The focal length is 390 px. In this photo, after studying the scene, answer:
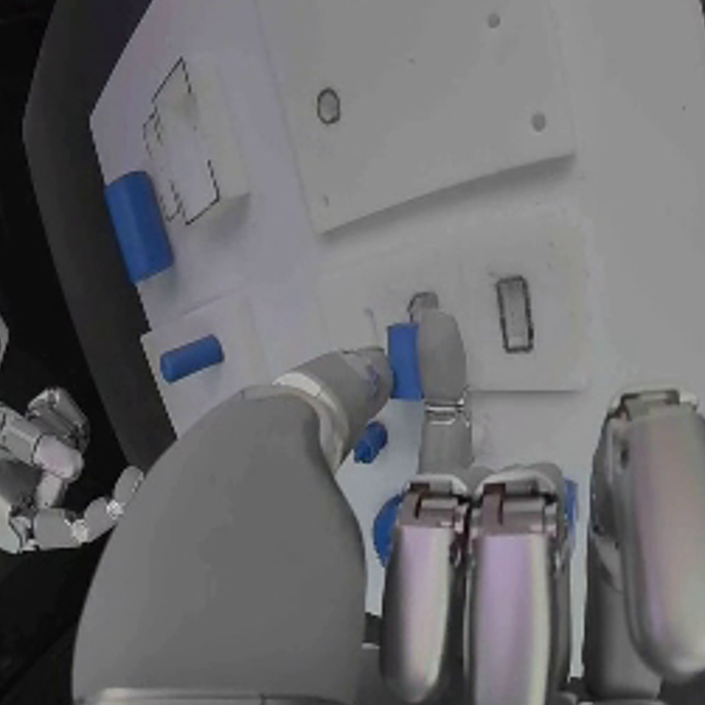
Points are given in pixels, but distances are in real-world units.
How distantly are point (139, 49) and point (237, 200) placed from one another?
137 mm

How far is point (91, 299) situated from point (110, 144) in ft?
0.677

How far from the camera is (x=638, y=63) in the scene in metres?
0.089

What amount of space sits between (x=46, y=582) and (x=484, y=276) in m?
1.362

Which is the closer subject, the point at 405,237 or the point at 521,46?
the point at 521,46

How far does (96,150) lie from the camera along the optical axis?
0.944 ft

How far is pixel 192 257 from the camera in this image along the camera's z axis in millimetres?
253

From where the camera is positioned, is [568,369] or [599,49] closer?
[599,49]

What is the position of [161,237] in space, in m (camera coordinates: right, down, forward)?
(-0.134, -0.068, 0.254)

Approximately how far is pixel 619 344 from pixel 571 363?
19mm

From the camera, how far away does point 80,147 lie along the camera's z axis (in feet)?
1.080

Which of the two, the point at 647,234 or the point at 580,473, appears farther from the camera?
the point at 580,473

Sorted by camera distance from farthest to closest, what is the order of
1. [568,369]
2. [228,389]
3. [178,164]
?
[228,389], [178,164], [568,369]

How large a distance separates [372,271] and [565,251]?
3.13 inches

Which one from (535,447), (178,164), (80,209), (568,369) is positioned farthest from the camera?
(80,209)

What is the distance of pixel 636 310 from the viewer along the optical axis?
113 mm

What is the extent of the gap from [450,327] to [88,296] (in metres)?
0.466

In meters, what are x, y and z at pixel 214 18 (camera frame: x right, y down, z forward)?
(-0.075, -0.148, 0.179)

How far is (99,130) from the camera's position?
10.91 inches

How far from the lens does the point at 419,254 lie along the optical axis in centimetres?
15.1

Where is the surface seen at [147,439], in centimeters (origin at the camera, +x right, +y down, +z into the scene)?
(-26.1, 8.0, 44.5)

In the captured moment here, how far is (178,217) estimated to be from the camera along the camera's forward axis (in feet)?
0.811

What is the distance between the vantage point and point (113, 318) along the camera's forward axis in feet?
1.280
